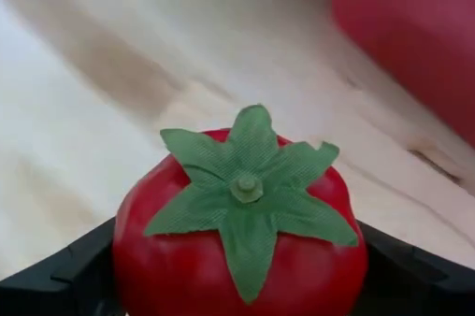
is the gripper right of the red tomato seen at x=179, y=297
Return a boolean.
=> true
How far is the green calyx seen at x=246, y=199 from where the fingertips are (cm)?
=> roughly 4.4 cm
